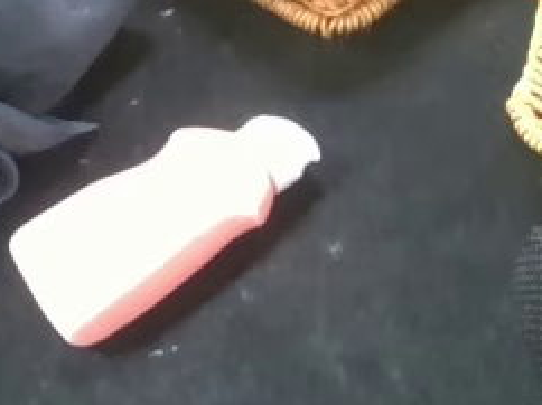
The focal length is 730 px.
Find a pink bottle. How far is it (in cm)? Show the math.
Position in the image: (117, 245)
Opposite edges: (38, 300), (299, 126)
Apparent size = sqrt((299 - 38)^2 + (300 - 126)^2) = 314 px
Actual size ≈ 11.6 cm
Depth = focal length * actual size / apparent size = 730 * 11.6 / 314 = 27.0 cm
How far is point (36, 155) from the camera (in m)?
0.322
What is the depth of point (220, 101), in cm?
31.1
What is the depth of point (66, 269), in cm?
25.2
